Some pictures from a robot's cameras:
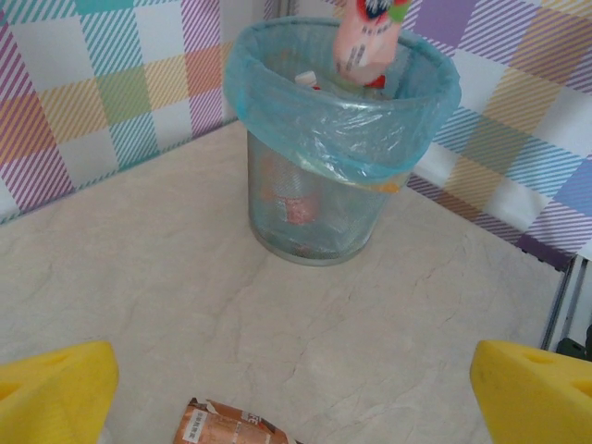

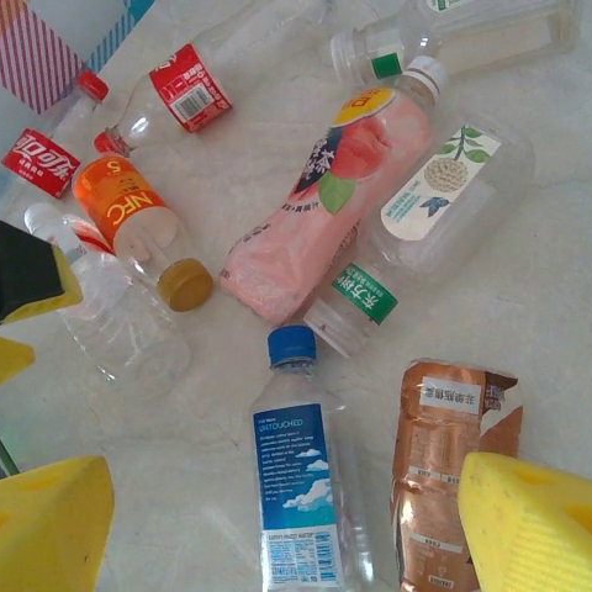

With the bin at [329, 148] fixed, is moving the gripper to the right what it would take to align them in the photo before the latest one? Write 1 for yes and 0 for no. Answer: 1
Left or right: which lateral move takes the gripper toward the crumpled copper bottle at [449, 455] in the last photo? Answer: right
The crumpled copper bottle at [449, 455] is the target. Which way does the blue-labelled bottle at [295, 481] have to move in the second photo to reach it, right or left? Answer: right
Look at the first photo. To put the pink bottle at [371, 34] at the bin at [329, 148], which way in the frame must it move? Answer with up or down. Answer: down
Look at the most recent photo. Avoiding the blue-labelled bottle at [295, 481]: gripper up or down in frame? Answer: up
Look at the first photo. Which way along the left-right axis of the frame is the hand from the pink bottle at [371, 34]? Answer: left
